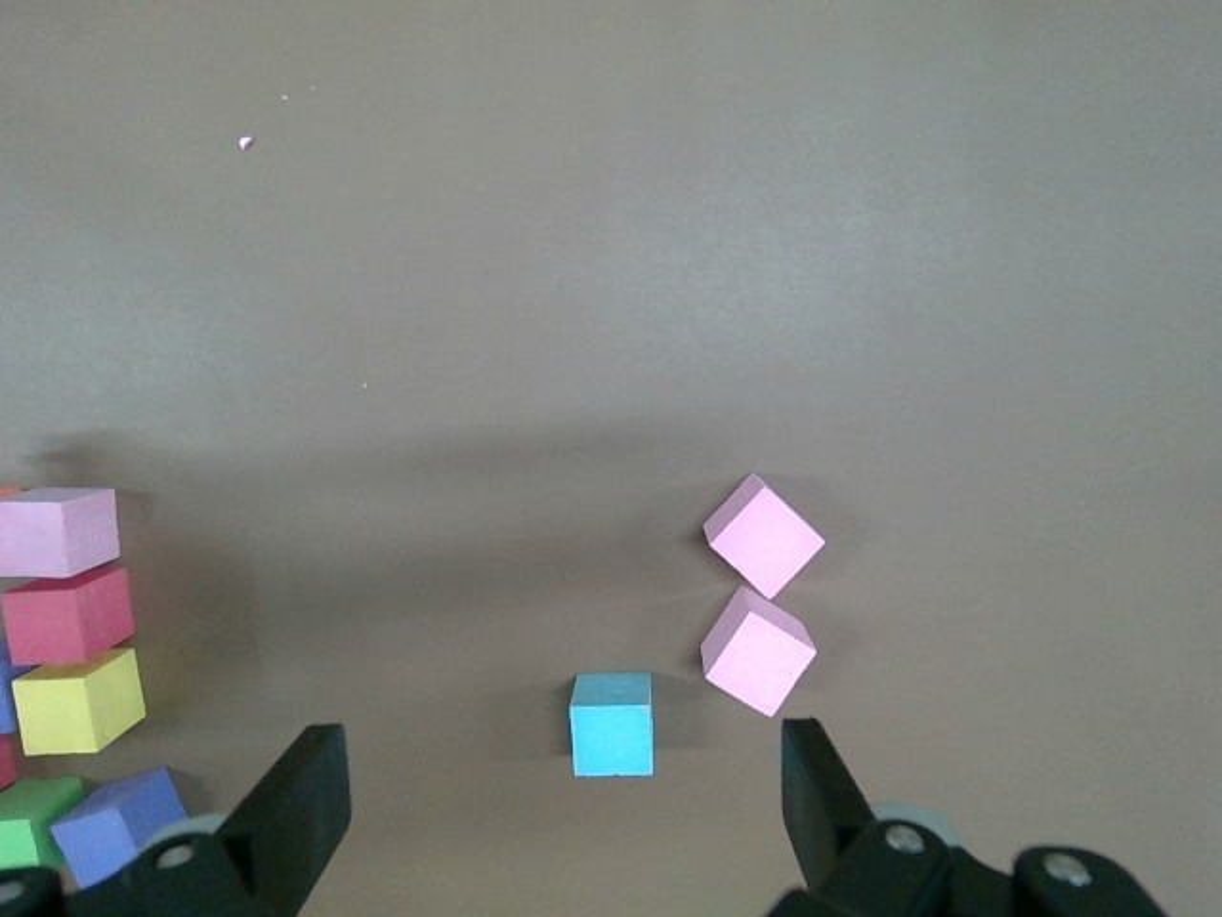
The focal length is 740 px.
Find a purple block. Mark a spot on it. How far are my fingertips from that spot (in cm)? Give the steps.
Where the fingertips would meet: pixel (566, 731), depth: about 16.4 cm
Purple block: pixel (757, 533), depth: about 53.3 cm
Ahead = object depth - fingertip depth = 53.3 - 16.4 = 36.9 cm
Right of the fingertips: about 11.3 cm
Down from the fingertips: about -0.8 cm
Straight-line distance = sqrt(ahead^2 + right^2 + down^2) = sqrt(36.9^2 + 11.3^2 + (-0.8)^2) = 38.6 cm
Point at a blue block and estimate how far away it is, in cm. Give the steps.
Position in the image: (613, 702)
Edges: (611, 673), (611, 774)
Span in pixels = 774 - 673 = 101 px
True span: about 7.7 cm
Depth = focal length * true span / span in pixels = 740 * 7.7 / 101 = 56.4 cm
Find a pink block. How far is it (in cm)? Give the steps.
Position in the image: (757, 650)
Edges: (716, 625), (797, 680)
Span in pixels = sqrt((797 - 716)^2 + (680 - 625)^2) = 98 px
True span: about 7.2 cm
Depth = focal length * true span / span in pixels = 740 * 7.2 / 98 = 54.4 cm
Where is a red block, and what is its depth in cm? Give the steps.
Position in the image: (62, 621)
Edges: (62, 578), (78, 661)
Span in pixels = sqrt((78 - 62)^2 + (661 - 578)^2) = 85 px
True span: about 6.6 cm
Depth = focal length * true span / span in pixels = 740 * 6.6 / 85 = 57.5 cm
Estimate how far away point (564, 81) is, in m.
0.55
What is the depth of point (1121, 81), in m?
0.53
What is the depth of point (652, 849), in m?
0.64
